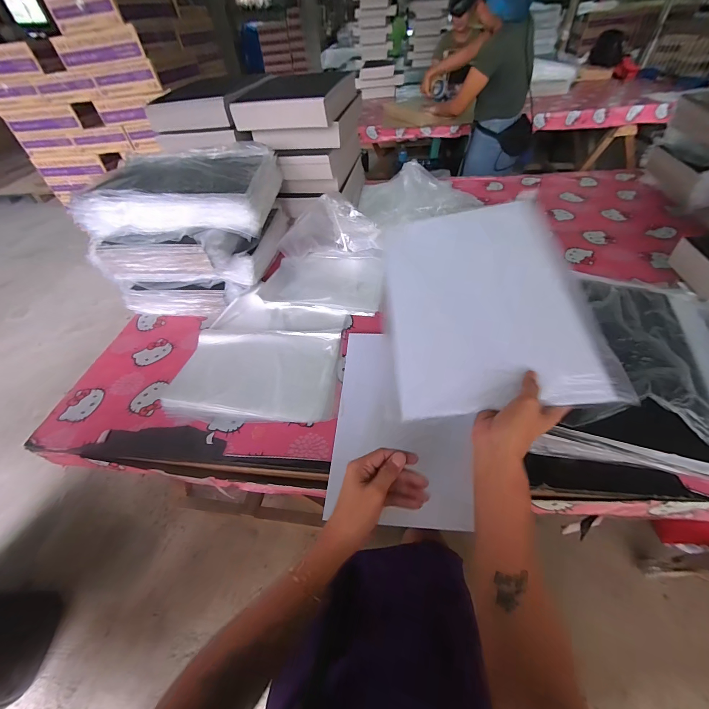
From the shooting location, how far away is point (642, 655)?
1012 millimetres

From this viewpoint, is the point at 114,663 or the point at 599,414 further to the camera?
the point at 114,663

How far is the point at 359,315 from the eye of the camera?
0.77 meters

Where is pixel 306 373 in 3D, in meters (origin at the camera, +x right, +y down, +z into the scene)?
(-0.098, 0.039, 0.648)

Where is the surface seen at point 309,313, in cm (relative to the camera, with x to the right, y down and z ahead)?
(-11.1, -10.2, 78.9)

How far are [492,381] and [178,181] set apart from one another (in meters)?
0.78

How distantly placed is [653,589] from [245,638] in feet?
4.76

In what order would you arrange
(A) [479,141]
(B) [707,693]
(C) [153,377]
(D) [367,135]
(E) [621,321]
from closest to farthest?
(E) [621,321] → (C) [153,377] → (B) [707,693] → (A) [479,141] → (D) [367,135]

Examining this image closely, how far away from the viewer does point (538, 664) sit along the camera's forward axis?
282 millimetres

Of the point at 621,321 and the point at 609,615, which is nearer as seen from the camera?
the point at 621,321

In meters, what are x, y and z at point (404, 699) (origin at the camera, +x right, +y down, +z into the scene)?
(0.074, 0.509, 0.470)

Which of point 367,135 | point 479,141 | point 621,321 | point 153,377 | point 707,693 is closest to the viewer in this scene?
point 621,321

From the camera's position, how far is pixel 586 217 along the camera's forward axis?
3.317ft

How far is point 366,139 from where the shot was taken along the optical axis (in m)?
2.07

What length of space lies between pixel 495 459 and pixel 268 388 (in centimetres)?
43.1

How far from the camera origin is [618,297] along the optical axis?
0.59 m

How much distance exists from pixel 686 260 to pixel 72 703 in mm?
2118

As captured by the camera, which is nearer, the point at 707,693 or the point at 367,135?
the point at 707,693

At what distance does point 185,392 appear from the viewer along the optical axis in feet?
2.13

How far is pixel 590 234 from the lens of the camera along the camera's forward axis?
0.94m

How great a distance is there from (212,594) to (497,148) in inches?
96.20

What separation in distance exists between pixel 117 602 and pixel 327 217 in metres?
1.55

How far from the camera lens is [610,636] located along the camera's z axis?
1.06 meters
